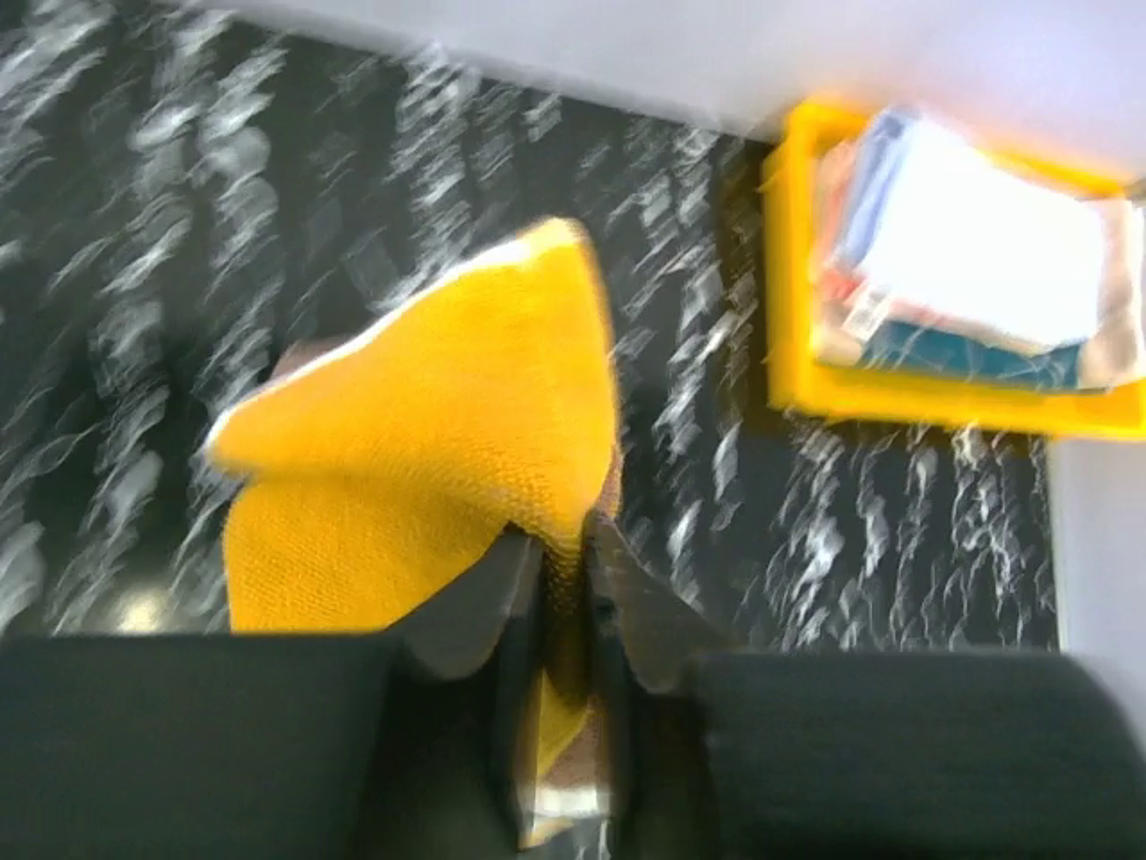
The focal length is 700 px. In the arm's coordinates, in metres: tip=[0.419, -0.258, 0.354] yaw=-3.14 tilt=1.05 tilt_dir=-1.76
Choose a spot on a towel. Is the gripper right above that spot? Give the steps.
Towel: pixel (351, 475)
Where the gripper would land: (566, 527)
Gap right in the picture ≈ -0.044 m
Gap up in the picture ≈ 0.011 m
Picture right, in the arm's axes = (cos(yaw), sin(yaw)) = (cos(-3.14), sin(-3.14)) = (-1.000, -0.002)
Picture up, in the arm's axes = (-sin(yaw), cos(yaw)) = (0.002, -1.000)
Move = gap right × picture right + gap up × picture up = -0.044 × (-1.000, -0.002) + 0.011 × (0.002, -1.000) = (0.044, -0.011) m
Target = tip + move = (0.419, -0.258) + (0.044, -0.011) = (0.463, -0.269) m
Distance to move = √(0.044² + (-0.011)²) = 0.045 m
Lined up (within 0.02 m)? 0.045 ≥ 0.02, so no
